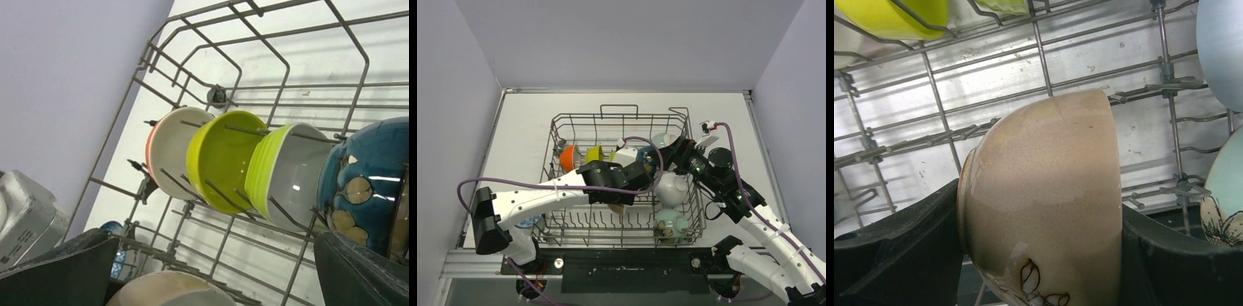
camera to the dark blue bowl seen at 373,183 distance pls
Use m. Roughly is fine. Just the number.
0.25

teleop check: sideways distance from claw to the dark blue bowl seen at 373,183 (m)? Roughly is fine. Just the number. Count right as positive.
+0.11

